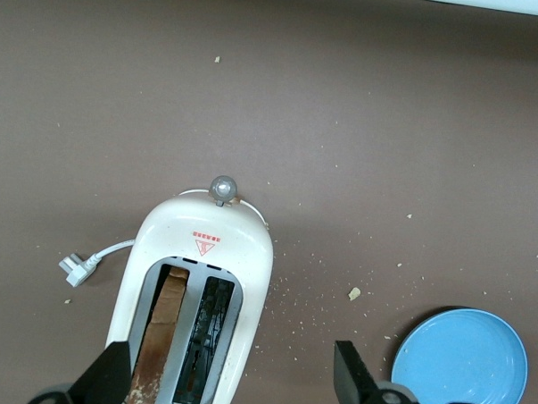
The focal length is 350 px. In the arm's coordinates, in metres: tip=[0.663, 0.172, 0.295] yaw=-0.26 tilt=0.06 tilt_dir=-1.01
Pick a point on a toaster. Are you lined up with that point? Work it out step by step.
Toaster: at (235, 241)
Spot straight below the gripper: (236, 268)
Error right in the image ~ 0.000 m
Error up in the image ~ 0.024 m
Image right, in the arm's axes = (cos(yaw), sin(yaw)) = (cos(-0.26), sin(-0.26)) = (0.966, -0.257)
Image up, in the arm's axes = (-sin(yaw), cos(yaw)) = (0.257, 0.966)
Move = error right * image right + error up * image up = 0.000 * (0.966, -0.257) + 0.024 * (0.257, 0.966) = (0.006, 0.023) m
Target = tip + move = (0.663, 0.172) + (0.006, 0.023) = (0.669, 0.195) m
Length of the move = sqrt(0.006**2 + 0.023**2) = 0.024 m
Lined up (within 0.02 m)? 0.024 >= 0.02, so no
